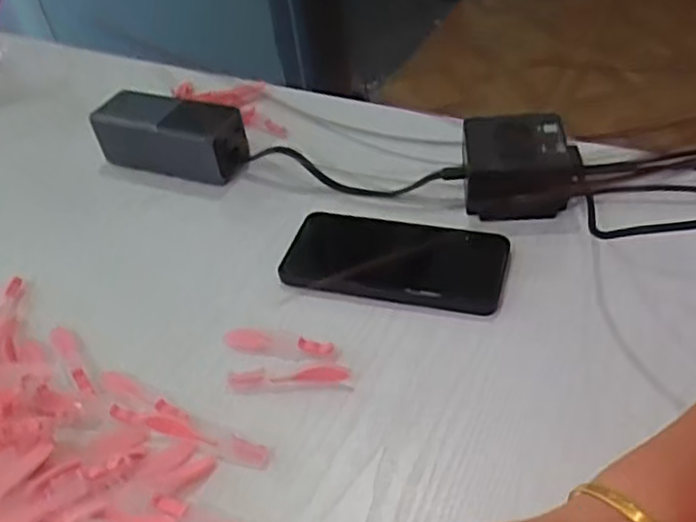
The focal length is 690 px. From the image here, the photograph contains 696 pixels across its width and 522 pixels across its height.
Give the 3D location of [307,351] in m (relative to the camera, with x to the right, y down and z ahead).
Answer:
(-0.026, 0.059, 0.444)

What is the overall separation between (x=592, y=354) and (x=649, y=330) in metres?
0.048

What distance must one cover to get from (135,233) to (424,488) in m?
0.307

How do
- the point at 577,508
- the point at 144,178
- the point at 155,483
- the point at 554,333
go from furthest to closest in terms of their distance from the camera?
1. the point at 144,178
2. the point at 554,333
3. the point at 155,483
4. the point at 577,508

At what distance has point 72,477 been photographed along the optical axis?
1.238ft

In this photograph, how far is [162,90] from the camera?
707 millimetres

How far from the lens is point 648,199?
1.736ft

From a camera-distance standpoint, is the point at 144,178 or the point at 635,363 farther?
the point at 144,178

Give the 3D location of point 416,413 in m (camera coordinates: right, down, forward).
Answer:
(0.041, 0.091, 0.408)

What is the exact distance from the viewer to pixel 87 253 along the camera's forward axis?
544 millimetres

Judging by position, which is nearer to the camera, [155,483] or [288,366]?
[155,483]

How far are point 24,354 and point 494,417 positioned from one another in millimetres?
305

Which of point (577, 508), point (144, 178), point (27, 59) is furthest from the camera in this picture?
point (27, 59)

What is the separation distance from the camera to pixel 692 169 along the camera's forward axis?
0.547 m

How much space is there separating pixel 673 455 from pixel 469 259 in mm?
223

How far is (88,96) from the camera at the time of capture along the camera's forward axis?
0.731m

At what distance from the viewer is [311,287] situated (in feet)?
1.606

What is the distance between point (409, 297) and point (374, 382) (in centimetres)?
6.9

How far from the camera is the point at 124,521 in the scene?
367mm

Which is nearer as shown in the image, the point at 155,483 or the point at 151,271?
the point at 155,483

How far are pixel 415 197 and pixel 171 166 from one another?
0.717 ft

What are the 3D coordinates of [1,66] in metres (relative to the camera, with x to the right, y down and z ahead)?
(-0.364, -0.205, 0.746)

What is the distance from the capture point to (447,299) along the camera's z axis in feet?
1.509
